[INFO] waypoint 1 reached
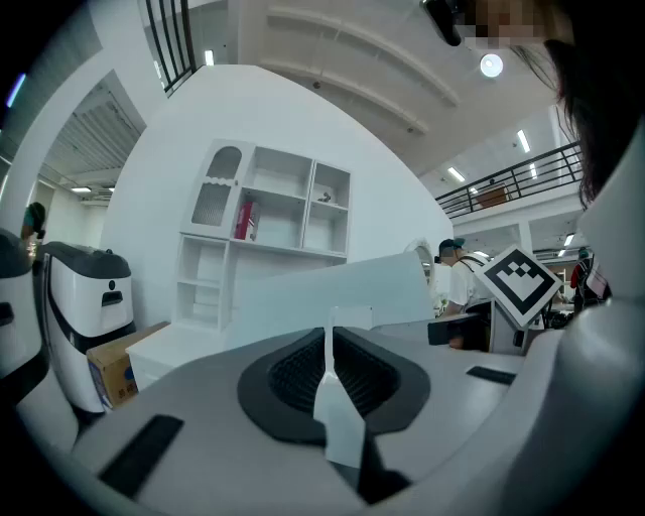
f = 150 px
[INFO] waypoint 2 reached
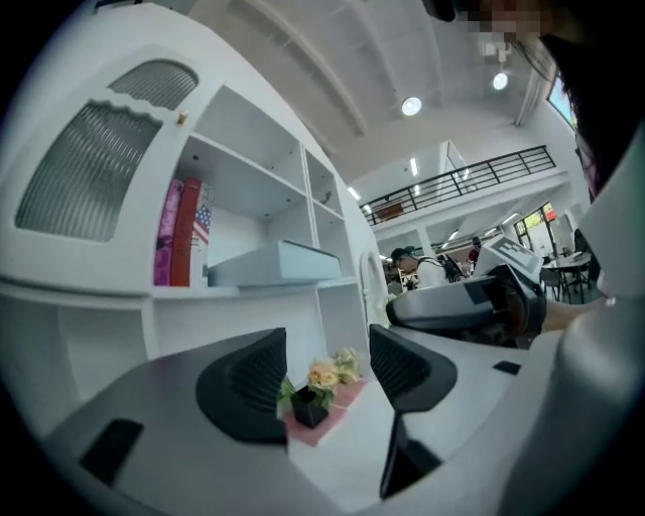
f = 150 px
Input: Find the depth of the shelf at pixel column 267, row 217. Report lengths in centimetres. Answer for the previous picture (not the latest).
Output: Approx. 104.3 cm.
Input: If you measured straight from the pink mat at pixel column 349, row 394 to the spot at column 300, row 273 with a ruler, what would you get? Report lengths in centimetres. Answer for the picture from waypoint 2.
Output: Approx. 65.1 cm.
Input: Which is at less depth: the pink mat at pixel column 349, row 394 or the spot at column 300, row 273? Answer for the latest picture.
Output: The spot at column 300, row 273.
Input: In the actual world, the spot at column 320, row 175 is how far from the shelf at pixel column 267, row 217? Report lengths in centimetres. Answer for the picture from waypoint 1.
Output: Approx. 50.8 cm.
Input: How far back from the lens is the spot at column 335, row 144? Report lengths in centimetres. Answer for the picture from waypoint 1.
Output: Approx. 130.8 cm.
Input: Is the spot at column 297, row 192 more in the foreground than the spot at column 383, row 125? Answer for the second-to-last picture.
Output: Yep.
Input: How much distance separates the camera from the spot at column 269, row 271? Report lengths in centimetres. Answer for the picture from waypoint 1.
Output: Approx. 103.0 cm.
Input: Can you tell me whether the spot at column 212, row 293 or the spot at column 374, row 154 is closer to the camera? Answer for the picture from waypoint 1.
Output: The spot at column 212, row 293.
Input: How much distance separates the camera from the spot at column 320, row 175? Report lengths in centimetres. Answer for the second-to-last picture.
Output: Approx. 108.0 cm.
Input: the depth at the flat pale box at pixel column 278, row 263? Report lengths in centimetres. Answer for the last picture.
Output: Approx. 21.2 cm.
